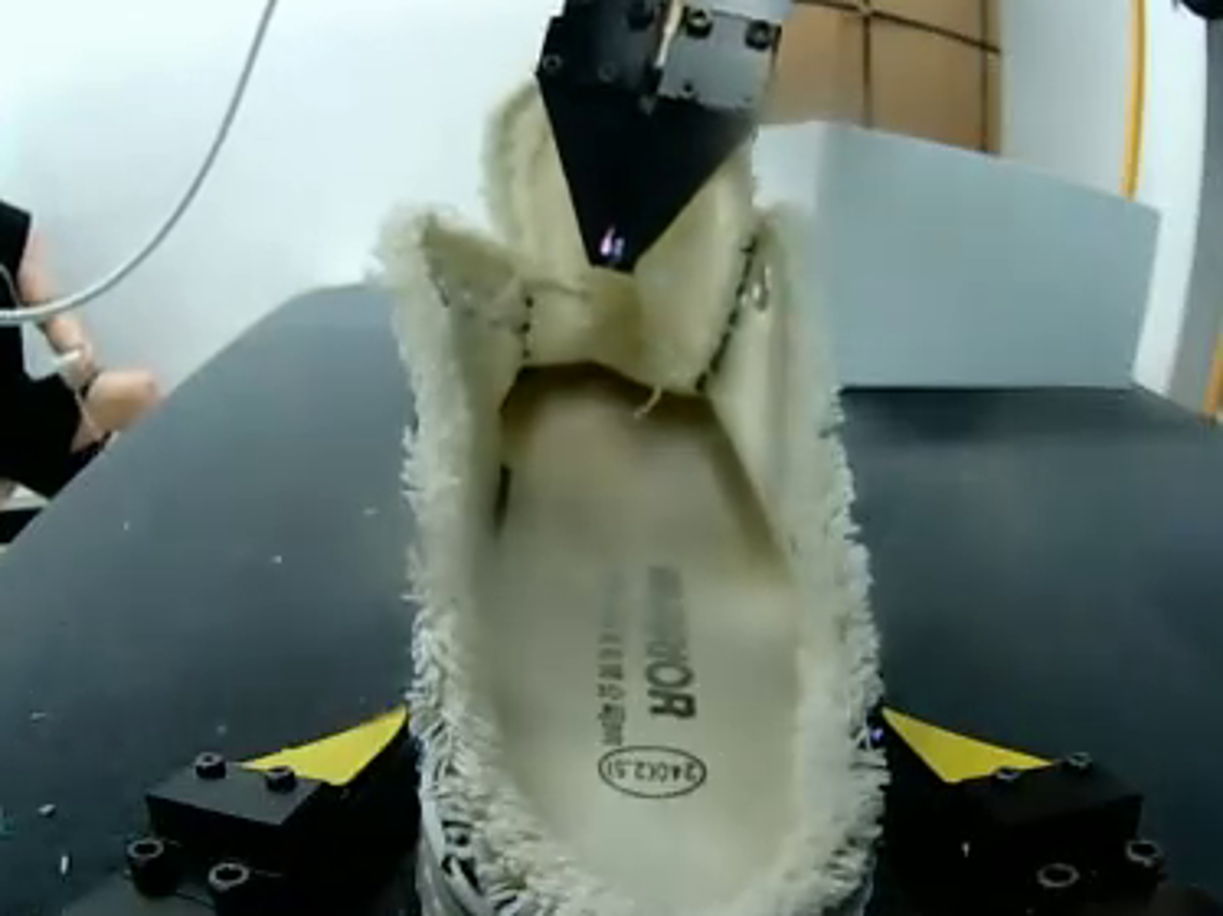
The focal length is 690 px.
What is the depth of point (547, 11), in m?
1.221
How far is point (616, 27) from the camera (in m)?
0.113
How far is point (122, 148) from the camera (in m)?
1.132
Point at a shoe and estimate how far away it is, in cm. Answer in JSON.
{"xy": [642, 695], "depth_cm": 12.0}
